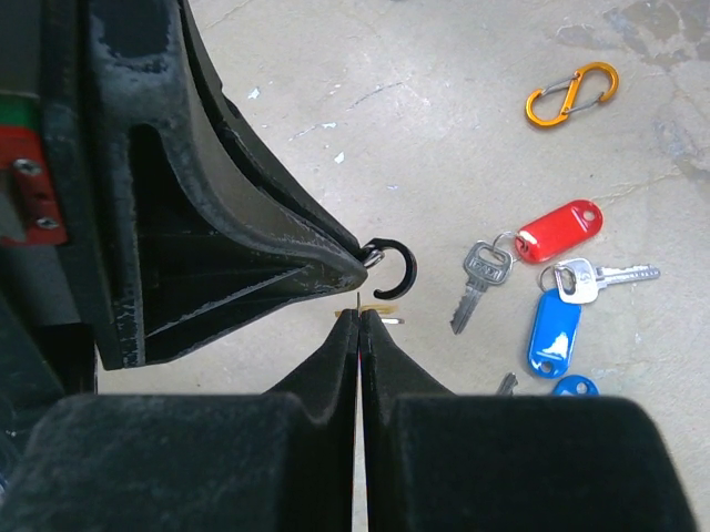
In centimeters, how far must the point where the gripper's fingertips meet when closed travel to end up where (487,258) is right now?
11.9

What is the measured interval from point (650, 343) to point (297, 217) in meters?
0.207

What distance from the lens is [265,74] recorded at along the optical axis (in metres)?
0.274

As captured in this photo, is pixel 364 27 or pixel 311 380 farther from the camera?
pixel 364 27

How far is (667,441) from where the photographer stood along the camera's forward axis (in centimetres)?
22.2

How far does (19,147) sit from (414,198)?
0.727 ft

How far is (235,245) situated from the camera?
11.2 centimetres

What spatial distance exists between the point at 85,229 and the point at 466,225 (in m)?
0.214

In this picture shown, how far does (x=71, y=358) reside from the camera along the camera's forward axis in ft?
0.311

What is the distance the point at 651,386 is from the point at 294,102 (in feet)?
0.845

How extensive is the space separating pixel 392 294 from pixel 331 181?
0.404ft

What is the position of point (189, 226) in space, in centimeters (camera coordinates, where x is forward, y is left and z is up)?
(8.7, 3.5, 0.9)

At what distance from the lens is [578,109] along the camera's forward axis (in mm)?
239

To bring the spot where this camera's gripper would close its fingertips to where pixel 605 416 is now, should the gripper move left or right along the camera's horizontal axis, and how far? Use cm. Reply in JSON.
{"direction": "right", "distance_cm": 2.0}

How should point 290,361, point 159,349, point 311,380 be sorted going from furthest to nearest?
1. point 290,361
2. point 159,349
3. point 311,380

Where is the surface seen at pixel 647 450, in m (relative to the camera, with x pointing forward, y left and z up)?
(0.032, -0.021, -0.013)

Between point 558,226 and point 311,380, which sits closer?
point 311,380

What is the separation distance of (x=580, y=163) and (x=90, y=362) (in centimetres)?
24.4

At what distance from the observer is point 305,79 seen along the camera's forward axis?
0.269 metres

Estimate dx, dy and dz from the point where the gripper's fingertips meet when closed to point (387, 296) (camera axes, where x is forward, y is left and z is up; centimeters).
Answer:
(1.1, -1.0, 0.7)

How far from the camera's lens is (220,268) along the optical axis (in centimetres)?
11.8

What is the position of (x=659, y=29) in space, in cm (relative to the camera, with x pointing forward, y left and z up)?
(23.8, -16.4, 13.4)

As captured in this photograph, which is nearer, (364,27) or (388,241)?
(388,241)

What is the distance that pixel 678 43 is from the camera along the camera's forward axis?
236 millimetres

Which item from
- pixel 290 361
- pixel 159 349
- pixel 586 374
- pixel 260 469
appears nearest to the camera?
pixel 260 469

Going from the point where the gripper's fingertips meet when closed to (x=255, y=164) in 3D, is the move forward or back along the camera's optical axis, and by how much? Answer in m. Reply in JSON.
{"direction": "back", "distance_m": 0.042}

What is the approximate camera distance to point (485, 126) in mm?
249
